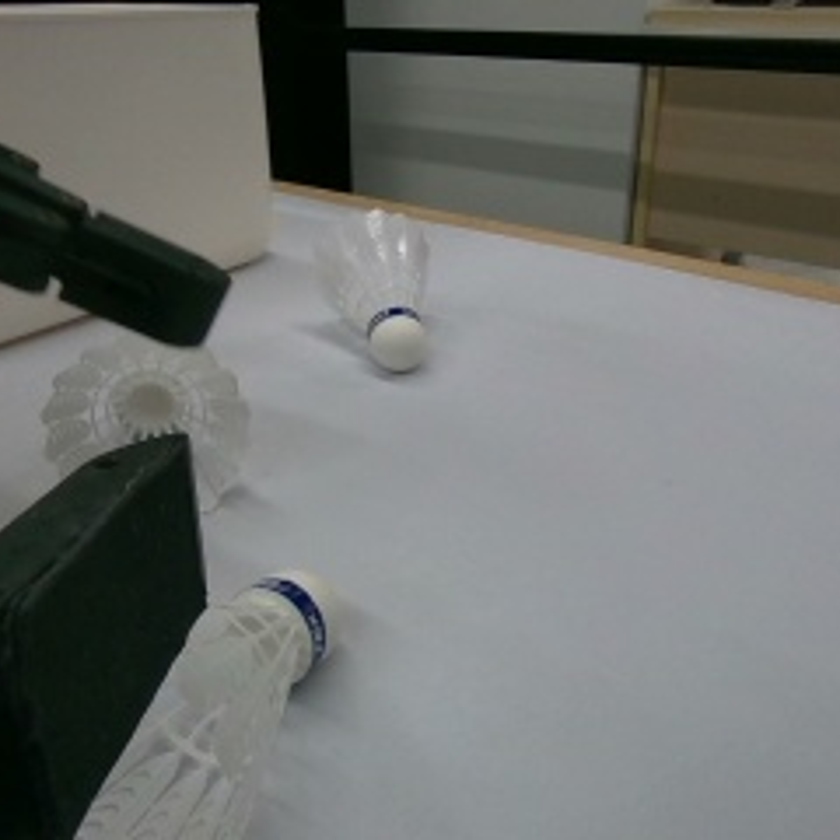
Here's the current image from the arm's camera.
What gripper opening do I need for the white shuttlecock near (372, 253)?
A. 133 mm B. 216 mm C. 81 mm D. 50 mm
D
So how far away from us is the white shuttlecock near (372, 253) in this picture?
A. 181 mm B. 361 mm
B
